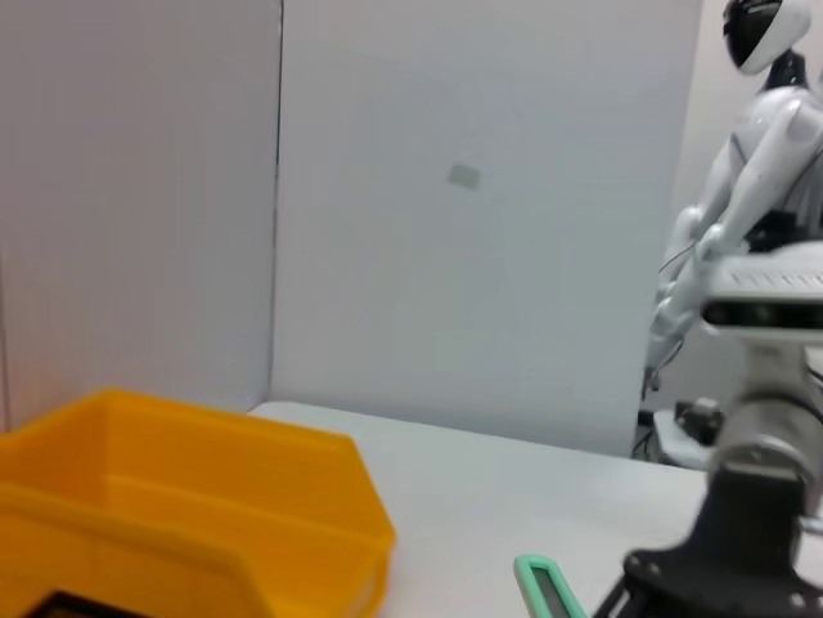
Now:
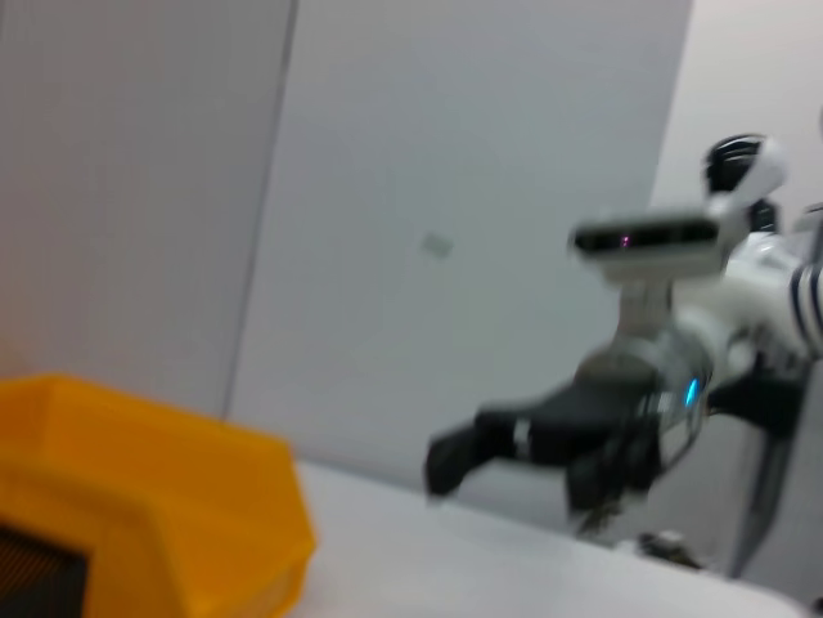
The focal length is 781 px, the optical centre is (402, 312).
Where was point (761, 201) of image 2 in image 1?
[782, 52]
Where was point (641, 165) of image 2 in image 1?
[674, 66]
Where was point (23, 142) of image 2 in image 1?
[30, 165]
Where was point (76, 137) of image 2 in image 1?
[81, 144]
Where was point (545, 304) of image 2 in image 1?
[583, 227]
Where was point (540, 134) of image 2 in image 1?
[562, 45]
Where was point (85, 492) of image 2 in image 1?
[170, 545]
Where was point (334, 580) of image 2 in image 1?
[411, 548]
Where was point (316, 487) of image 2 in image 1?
[373, 440]
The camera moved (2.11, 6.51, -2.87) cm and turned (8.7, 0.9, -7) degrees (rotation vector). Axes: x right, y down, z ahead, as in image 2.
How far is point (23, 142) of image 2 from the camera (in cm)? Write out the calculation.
Same point in image 1: (30, 165)
Lens distortion: small
Without the rotation = (30, 165) rotated by (-8.7, -0.9, 7) degrees = (36, 240)
Shift in y = 240 − 142 = 98 px
Pixels from centre = 240 − 312 = -72 px
Depth = (focal length × move down − pixels from centre × move ahead) ÷ shift = (781 × 6.51 − (-72) × (-2.87)) ÷ 98 = (5084.31 − 206.64) ÷ 98 = 4877.67 ÷ 98 = 49.8 cm
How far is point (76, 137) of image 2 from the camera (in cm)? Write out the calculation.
Same point in image 1: (81, 144)
Lens distortion: small
Without the rotation = (81, 144) rotated by (-8.7, -0.9, 7) degrees = (90, 226)
Shift in y = 226 − 137 = 89 px
Pixels from centre = 226 − 312 = -86 px
Depth = (focal length × move down − pixels from centre × move ahead) ÷ shift = (781 × 6.51 − (-86) × (-2.87)) ÷ 89 = (5084.31 − 246.82) ÷ 89 = 4837.49 ÷ 89 = 54.4 cm
